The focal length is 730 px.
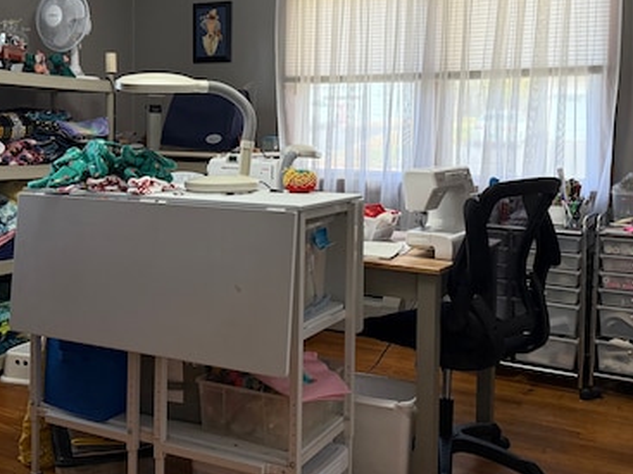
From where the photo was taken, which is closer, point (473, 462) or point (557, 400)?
point (473, 462)

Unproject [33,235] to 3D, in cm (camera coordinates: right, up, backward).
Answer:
(-88, 1, -222)

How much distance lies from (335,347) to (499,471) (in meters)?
1.42

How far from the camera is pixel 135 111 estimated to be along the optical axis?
4.91 m

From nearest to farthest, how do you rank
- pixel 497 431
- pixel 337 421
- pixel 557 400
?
1. pixel 337 421
2. pixel 497 431
3. pixel 557 400

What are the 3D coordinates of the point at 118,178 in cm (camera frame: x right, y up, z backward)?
(-62, 18, -223)

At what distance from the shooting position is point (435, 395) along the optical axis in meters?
2.29

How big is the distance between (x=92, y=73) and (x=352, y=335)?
3.07 meters

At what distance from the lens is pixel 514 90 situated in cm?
378

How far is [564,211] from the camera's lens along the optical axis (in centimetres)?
354

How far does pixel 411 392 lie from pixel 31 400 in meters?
1.25

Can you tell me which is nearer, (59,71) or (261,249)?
(261,249)

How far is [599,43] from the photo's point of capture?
3.61m

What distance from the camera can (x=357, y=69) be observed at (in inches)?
163

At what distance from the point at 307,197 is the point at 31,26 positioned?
281cm

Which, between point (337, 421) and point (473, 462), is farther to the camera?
point (473, 462)

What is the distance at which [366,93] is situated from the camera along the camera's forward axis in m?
4.15

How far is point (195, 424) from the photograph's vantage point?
2.23m

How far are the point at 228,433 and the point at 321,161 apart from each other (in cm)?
238

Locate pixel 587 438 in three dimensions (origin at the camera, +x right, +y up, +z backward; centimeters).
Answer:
(105, -78, -299)

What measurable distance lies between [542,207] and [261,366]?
1039 mm

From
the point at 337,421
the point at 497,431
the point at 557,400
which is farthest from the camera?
the point at 557,400

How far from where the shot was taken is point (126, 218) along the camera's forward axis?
2.07 metres
